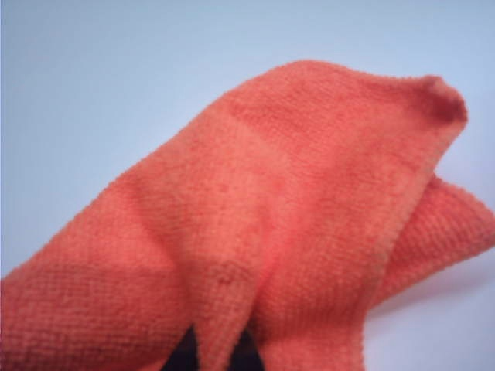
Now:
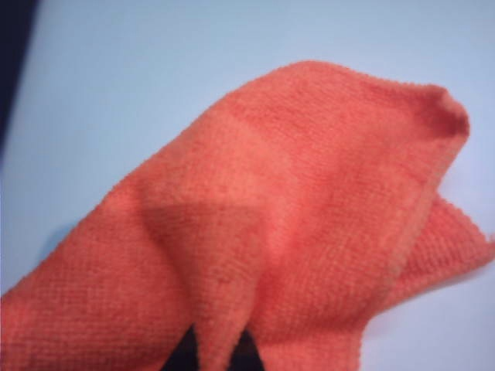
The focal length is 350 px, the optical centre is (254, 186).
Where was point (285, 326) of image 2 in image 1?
moved
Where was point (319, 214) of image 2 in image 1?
moved
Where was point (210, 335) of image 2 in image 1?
on the gripper
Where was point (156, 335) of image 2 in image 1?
moved
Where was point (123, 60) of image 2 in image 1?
out of view
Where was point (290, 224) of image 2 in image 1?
moved
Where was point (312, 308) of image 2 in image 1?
moved
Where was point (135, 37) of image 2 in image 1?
out of view
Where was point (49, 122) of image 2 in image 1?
out of view
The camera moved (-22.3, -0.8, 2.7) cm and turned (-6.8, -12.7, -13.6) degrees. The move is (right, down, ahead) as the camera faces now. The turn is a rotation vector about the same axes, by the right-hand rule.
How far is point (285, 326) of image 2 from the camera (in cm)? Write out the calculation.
Same point in image 1: it moved, so can't triangulate
Depth by eye ≈ 10.6 cm
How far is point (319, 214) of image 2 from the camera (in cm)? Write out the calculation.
Same point in image 1: it moved, so can't triangulate
Depth by eye ≈ 12.5 cm
